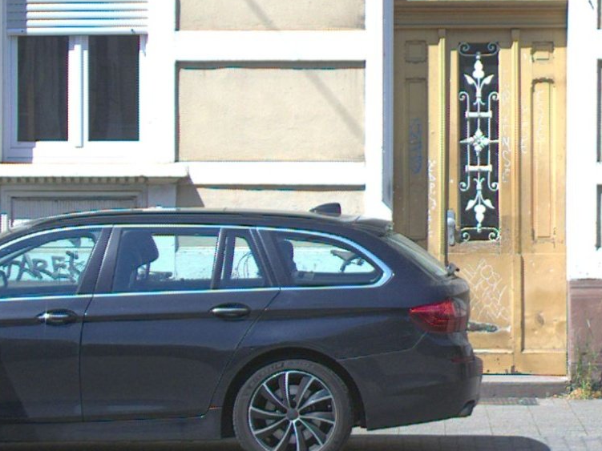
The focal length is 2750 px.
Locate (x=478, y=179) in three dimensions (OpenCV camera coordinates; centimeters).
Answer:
(132, -35, 2041)

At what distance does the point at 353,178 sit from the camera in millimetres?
20231

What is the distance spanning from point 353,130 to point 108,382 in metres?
5.27

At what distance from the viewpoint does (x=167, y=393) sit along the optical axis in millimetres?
15471

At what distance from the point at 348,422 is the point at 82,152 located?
5.75 meters

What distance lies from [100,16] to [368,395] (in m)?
5.90

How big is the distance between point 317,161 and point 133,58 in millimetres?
4940

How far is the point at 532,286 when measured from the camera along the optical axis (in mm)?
20471

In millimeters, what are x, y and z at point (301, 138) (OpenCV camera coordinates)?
(0, -636, 20265)

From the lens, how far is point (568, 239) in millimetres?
20489

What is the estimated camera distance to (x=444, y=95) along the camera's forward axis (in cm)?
2048

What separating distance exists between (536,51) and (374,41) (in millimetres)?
1245

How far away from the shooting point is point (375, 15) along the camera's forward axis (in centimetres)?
2022

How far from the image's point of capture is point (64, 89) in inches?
824

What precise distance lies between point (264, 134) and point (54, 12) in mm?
1830

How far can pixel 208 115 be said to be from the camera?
66.6 feet

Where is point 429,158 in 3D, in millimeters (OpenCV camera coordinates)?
(960, -498, 20495)

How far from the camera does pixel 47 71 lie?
20.9 m
